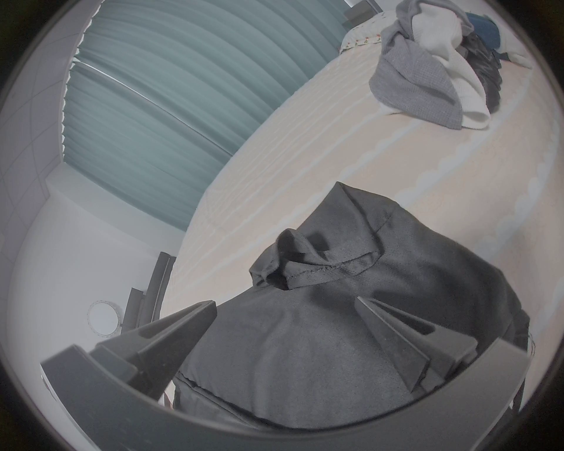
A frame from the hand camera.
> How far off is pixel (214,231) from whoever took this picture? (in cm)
It's 48.2 cm away.
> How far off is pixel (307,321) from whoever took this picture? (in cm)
It's 12.8 cm away.
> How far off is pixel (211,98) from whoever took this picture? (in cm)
It's 96.9 cm away.
